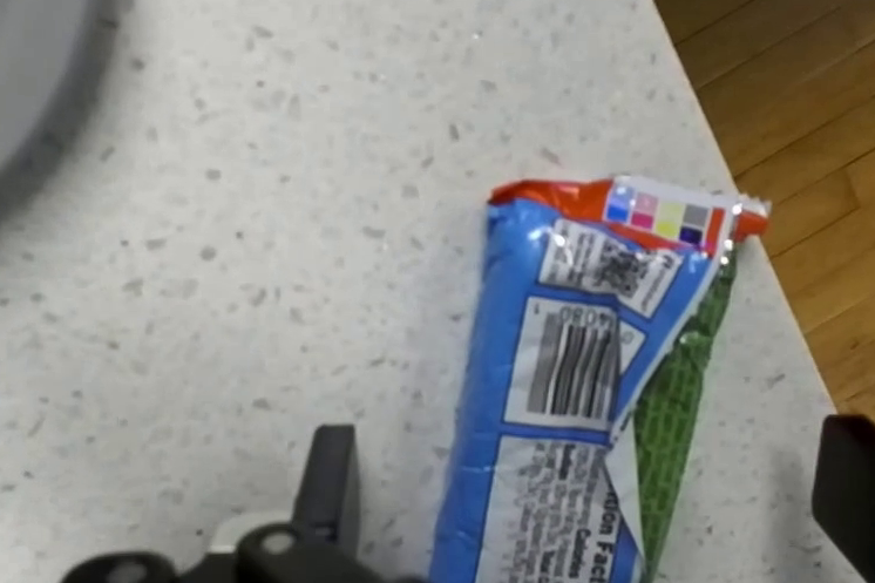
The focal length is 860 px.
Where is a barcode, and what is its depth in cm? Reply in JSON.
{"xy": [574, 360], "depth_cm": 15.3}
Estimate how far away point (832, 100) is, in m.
1.04
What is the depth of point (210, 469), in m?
0.17
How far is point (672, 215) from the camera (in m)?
0.16
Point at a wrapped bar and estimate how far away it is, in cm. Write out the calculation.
Pixel: (567, 426)
Edges: (461, 386), (693, 432)
Span in pixels = sqrt((693 - 461)^2 + (432 - 386)^2) = 237 px
Real span: about 4.5 cm
Distance from the camera = focal length * real span / span in pixels = 860 * 4.5 / 237 = 16.3 cm
